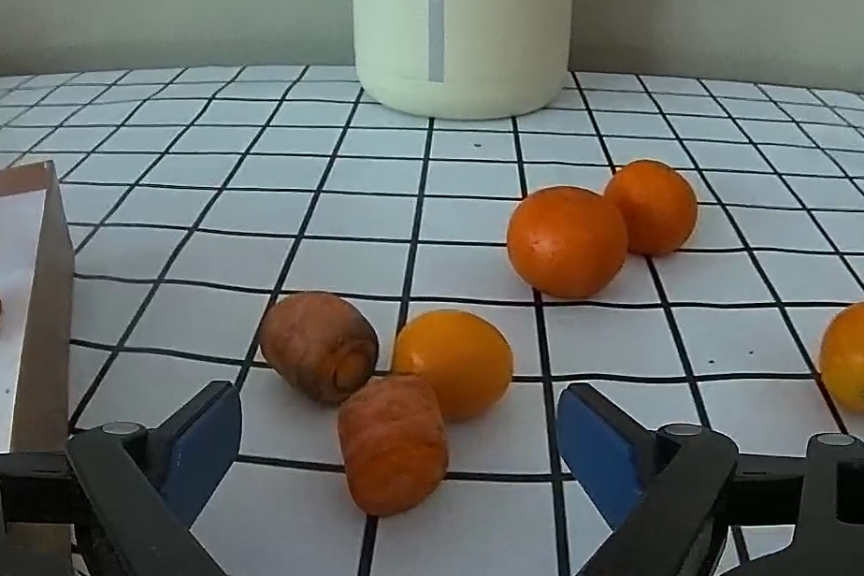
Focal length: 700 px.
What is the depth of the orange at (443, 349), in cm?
19.0
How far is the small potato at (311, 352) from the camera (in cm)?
19.8
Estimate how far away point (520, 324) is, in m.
0.232
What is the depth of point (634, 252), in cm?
26.8
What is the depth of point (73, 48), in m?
0.536
